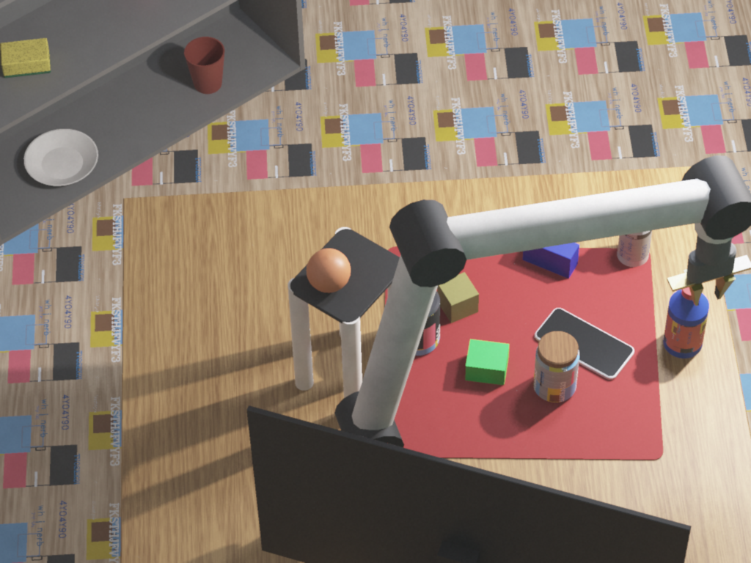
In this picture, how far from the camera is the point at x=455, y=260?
Around 10.0 ft
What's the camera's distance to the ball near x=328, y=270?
Around 11.1 ft
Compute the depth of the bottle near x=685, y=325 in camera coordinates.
Around 11.8 ft
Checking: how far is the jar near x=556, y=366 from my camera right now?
Around 11.7 ft
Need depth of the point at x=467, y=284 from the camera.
Around 12.2 ft
